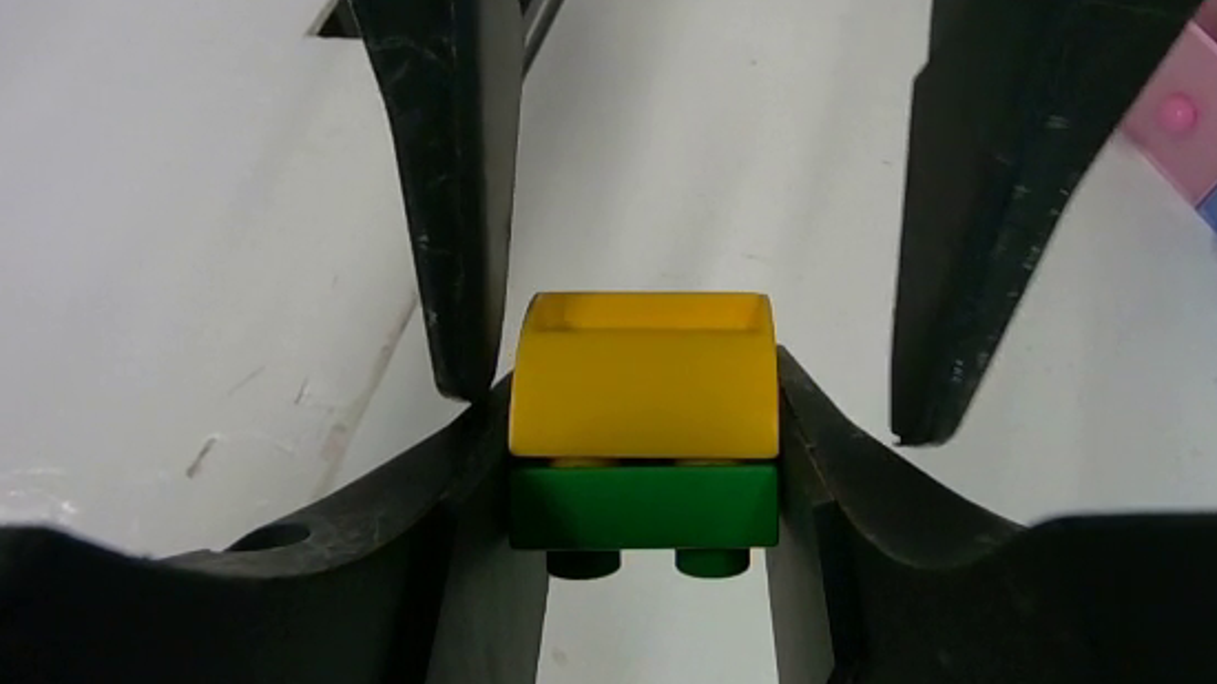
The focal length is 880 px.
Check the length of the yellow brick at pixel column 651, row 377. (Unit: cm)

Roughly 3 centimeters.

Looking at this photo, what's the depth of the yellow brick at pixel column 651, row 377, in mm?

Estimated at 106 millimeters.

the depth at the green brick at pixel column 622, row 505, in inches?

Around 4 inches.

